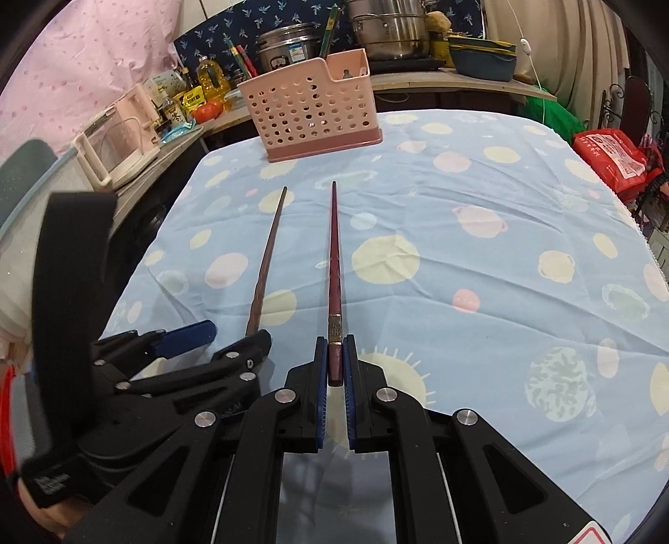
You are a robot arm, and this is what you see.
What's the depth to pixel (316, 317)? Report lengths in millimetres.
185 millimetres.
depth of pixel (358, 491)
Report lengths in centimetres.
10.7 centimetres.
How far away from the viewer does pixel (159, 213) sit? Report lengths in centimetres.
57.3 centimetres.
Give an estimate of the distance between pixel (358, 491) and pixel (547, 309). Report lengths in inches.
6.7 inches.
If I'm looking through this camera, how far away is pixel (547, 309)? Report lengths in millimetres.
139 millimetres.
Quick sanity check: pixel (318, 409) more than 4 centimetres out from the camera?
Yes.
